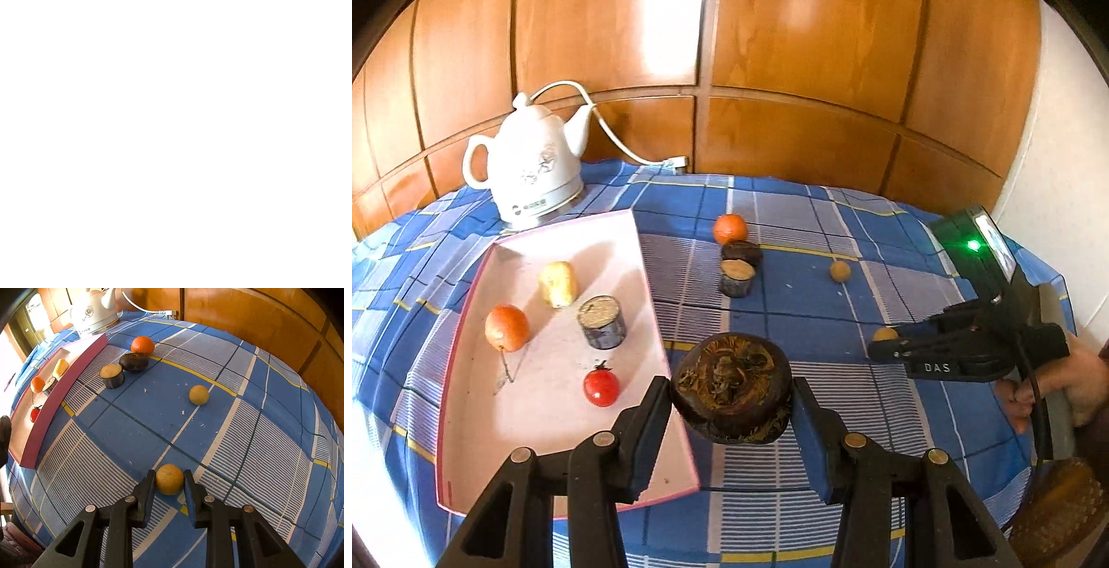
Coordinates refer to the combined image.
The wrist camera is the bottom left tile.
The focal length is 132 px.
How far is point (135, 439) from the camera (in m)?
0.14
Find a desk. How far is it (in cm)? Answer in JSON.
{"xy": [257, 439], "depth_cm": 13.7}
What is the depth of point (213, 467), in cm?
12.7
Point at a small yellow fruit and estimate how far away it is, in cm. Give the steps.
Pixel: (169, 481)
Edges: (169, 463), (169, 495)
Apparent size = 495 − 463 = 32 px
Physical size ≈ 2.8 cm
Depth = focal length × physical size ÷ apparent size = 132 × 2.8 ÷ 32 = 11.5 cm
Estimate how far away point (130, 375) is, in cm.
17.8
